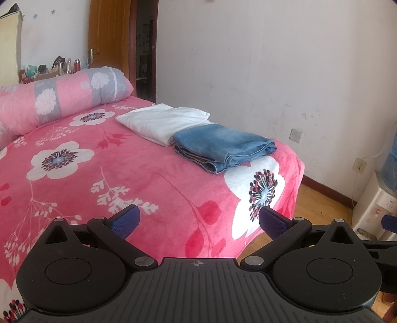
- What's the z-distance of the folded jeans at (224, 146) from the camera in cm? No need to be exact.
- about 50 centimeters
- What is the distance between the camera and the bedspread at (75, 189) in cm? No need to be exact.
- about 37 centimeters
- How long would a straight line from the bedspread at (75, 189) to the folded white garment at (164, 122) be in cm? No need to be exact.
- about 40 centimeters
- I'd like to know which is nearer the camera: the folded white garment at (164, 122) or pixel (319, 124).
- the folded white garment at (164, 122)
